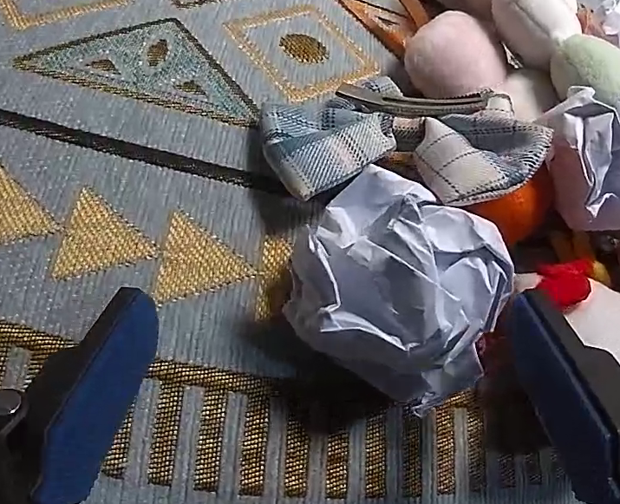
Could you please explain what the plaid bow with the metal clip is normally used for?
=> It is normally used to hold and decorate someone's hair.
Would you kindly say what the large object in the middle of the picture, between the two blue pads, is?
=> A crumpled ball of white paper
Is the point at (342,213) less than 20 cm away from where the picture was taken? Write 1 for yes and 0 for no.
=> 1
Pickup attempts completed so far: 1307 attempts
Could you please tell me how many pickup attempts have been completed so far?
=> 1307 attempts
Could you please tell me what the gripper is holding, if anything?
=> The gripper doesn't appear to be holding anything yet, as its jaws are open around a crumpled ball of paper.
